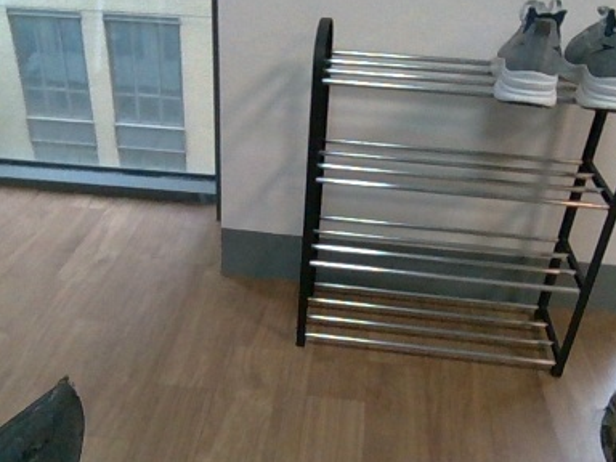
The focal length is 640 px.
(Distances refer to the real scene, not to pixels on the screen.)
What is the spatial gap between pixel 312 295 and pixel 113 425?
17.67 inches

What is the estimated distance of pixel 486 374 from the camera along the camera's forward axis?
1.038m

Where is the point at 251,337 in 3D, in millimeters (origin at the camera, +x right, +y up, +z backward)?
(-99, -184, -1095)

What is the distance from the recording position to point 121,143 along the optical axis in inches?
67.07

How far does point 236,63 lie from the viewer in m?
1.060

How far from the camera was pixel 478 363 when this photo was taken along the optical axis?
1.061m

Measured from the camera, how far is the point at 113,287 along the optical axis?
1.212 metres

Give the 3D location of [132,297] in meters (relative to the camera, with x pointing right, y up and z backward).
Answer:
(-0.331, -0.126, -1.188)

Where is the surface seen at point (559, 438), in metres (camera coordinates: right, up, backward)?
(0.364, -0.301, -0.922)

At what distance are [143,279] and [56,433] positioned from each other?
1.191 meters

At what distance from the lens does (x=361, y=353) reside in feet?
3.517

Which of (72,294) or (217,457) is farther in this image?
(72,294)

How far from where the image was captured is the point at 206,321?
113.1cm

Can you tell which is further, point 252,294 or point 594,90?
point 252,294

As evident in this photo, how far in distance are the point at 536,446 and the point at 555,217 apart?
43.0 cm

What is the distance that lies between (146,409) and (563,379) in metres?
0.662

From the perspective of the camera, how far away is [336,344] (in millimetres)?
1092

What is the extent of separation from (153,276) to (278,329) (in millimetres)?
298

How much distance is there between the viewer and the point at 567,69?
2.905ft

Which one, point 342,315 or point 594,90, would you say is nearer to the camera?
point 594,90

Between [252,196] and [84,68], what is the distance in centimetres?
73.2
